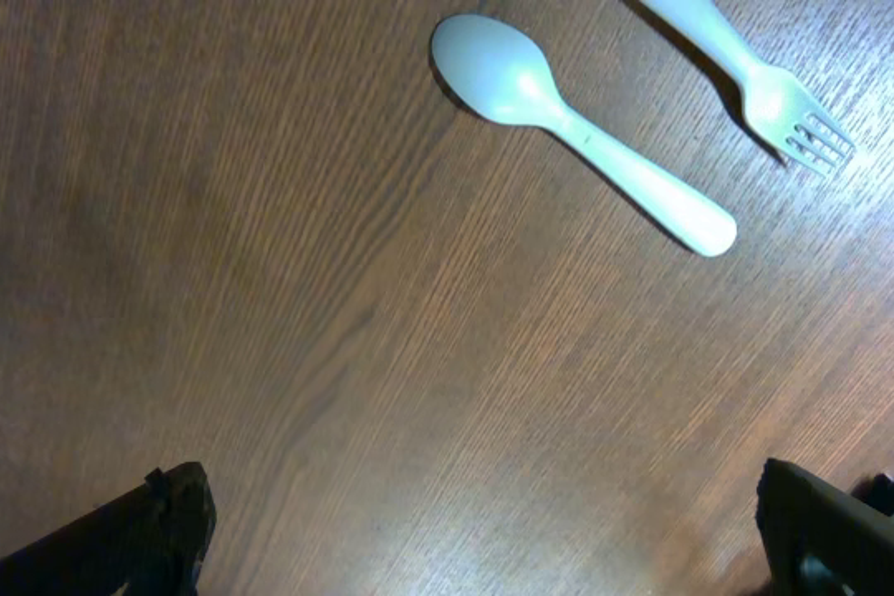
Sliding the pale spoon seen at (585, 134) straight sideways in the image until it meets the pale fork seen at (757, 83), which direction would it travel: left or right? right
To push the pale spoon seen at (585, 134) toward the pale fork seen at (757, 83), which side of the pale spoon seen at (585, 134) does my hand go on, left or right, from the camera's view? left
